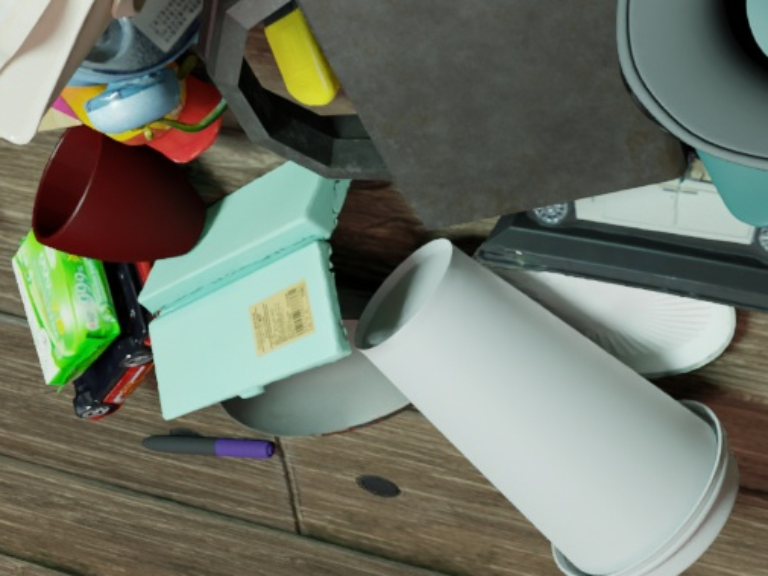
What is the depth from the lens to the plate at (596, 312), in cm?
82.2
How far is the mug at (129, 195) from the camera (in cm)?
86.2
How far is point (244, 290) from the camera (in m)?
0.81
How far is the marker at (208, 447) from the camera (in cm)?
117.7
